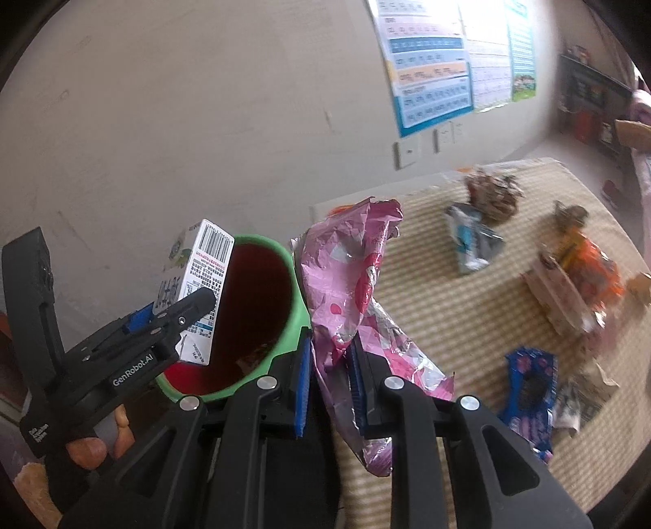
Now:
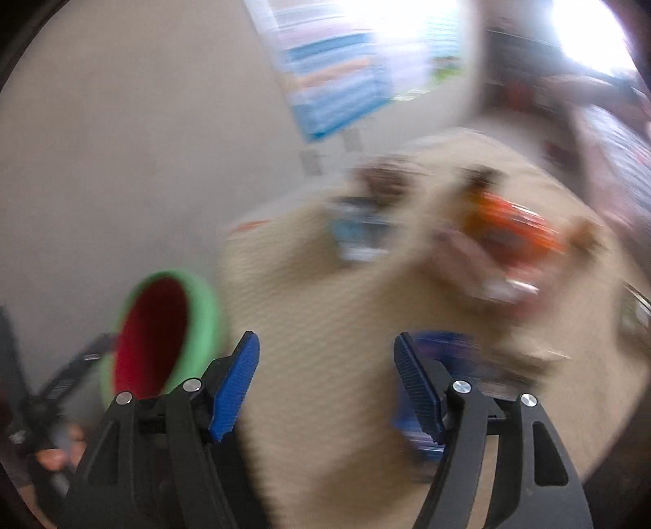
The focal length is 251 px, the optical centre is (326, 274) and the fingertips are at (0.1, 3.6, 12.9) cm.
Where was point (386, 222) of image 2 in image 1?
[495, 236]
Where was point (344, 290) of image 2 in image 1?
[449, 292]
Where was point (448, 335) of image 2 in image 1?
[543, 354]
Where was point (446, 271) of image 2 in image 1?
[547, 295]
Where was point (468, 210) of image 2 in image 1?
[560, 242]
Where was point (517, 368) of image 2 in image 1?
[585, 392]
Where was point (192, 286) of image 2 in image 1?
[289, 262]
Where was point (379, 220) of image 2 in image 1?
[490, 232]
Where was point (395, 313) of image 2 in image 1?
[496, 324]
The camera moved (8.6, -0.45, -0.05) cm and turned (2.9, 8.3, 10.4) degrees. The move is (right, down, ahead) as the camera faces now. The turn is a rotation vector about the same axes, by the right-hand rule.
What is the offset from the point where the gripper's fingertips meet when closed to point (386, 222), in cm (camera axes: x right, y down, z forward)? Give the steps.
In image 1: (495, 236)
Lens distortion: too large to triangulate
Estimated depth ~ 27.4 cm
Right of the camera ~ 6.8 cm
Down from the camera ~ -5.9 cm
Offset = (right, down, depth) - fingertips = (6.8, -5.9, 27.4) - (0.1, 3.6, 12.9) = (6.7, -9.5, 14.5) cm
If I closed now, would that point be between the fingertips? no
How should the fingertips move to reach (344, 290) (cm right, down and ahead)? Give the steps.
In image 1: (449, 292)
Lens distortion: too large to triangulate
Estimated depth ~ 26.2 cm
Right of the camera = (x - centre x) * depth / focal length = (344 - 326) * 26.2 / 251 = 1.9 cm
Down from the camera = (y - centre y) * depth / focal length = (290 - 274) * 26.2 / 251 = 1.7 cm
Offset = (right, down, depth) - fingertips = (1.9, 1.7, 26.2) - (0.1, 3.6, 12.9) = (1.8, -1.9, 13.3) cm
If I closed now, would that point be between the fingertips? no
